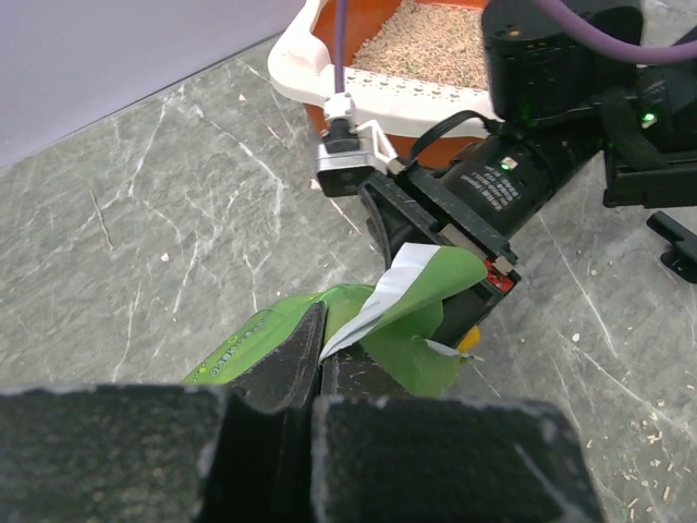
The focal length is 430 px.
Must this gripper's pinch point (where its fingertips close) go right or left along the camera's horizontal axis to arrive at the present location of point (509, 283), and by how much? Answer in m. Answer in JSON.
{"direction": "right", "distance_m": 0.092}

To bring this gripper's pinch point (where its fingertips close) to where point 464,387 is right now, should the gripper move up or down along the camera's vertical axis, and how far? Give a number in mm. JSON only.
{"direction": "down", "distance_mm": 81}

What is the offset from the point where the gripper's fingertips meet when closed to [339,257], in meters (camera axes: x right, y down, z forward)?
(-0.002, -0.024, 0.271)

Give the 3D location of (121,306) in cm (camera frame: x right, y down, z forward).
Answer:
(-22.4, 4.2, 42.0)

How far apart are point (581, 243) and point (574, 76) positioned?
0.754 feet

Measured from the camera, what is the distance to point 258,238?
444 mm

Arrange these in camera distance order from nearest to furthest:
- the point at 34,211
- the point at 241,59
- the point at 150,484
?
1. the point at 150,484
2. the point at 34,211
3. the point at 241,59

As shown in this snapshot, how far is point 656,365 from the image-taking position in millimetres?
333

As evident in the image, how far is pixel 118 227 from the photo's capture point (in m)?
0.474

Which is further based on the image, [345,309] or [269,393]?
[345,309]

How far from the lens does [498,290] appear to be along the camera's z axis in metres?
0.219

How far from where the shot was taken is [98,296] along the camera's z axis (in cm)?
42.9

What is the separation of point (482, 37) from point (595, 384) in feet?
0.891

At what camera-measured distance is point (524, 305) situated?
0.372 meters

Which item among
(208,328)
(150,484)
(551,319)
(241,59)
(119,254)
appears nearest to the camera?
(150,484)

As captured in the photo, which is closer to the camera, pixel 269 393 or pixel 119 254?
pixel 269 393

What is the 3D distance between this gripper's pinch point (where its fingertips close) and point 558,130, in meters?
0.186

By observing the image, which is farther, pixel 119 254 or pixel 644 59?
pixel 119 254

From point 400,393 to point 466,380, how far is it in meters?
0.290

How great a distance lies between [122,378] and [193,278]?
0.364 ft

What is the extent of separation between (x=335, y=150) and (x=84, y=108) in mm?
479

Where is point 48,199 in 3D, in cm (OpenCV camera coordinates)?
(-36.1, -7.8, 51.0)

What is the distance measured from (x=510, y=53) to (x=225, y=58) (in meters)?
0.546

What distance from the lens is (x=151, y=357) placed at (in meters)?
0.387

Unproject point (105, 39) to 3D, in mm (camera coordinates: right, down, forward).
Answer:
(-310, -288, 540)

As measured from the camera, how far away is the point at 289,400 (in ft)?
0.233

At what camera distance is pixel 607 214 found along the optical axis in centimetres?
41.0
